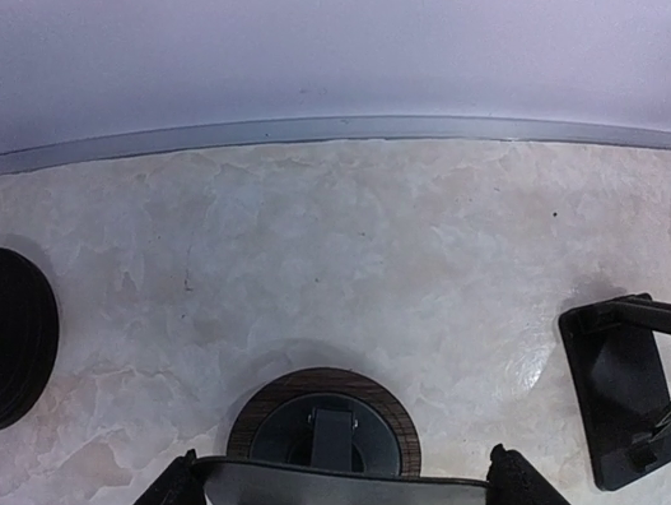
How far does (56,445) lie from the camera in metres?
0.196

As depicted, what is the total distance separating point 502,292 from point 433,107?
14.4 centimetres

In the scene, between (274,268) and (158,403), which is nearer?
(158,403)

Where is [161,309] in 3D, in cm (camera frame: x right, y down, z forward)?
(-9.6, 3.1, 23.4)

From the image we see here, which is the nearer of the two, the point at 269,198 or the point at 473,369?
the point at 473,369

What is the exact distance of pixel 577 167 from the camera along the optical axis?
11.80 inches

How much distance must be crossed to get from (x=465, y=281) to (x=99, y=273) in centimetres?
21.4

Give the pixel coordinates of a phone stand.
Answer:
[326, 424]

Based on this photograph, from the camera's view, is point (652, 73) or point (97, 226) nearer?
point (97, 226)

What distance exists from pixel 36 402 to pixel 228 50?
0.231 meters

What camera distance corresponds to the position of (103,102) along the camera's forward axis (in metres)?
0.262

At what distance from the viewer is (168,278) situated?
24.2cm

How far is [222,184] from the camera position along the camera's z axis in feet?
0.882

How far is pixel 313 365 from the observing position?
229 millimetres

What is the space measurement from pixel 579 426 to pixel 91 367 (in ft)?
0.916

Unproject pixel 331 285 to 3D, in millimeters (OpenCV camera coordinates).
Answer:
(-2, 18, 248)

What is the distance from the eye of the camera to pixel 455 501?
0.081 meters

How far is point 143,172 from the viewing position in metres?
0.268
